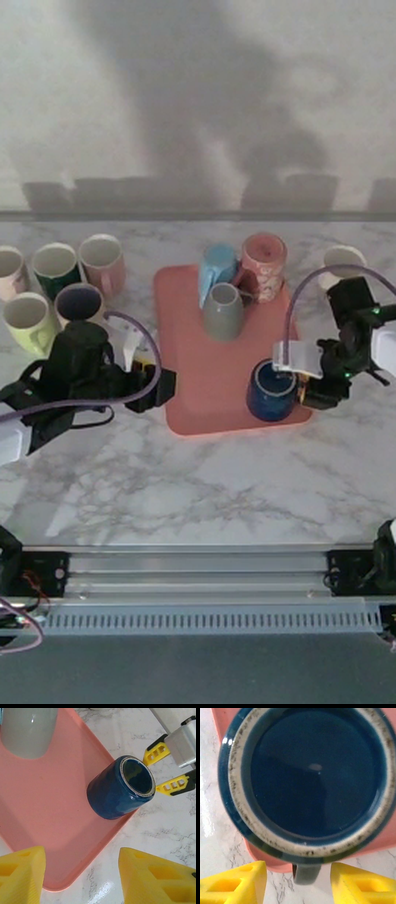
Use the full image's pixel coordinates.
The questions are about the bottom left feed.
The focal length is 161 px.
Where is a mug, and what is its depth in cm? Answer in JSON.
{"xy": [120, 787], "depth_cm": 22.8}
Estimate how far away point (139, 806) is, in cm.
24.6
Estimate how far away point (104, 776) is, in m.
0.253
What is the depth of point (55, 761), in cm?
29.3
